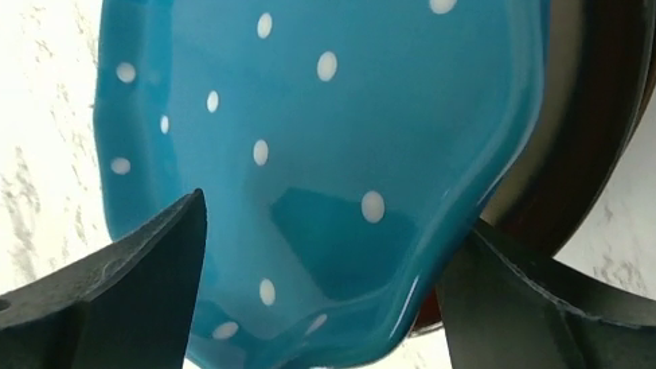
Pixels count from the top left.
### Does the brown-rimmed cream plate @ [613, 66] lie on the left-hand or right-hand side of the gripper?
Right for the brown-rimmed cream plate @ [613, 66].

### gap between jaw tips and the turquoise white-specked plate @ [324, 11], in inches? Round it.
My estimate: 2 in.

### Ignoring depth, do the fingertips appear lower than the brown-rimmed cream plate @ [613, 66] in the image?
Yes.

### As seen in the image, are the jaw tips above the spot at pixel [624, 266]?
Yes.

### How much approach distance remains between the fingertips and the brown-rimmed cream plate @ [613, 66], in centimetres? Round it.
Looks like 1 cm.

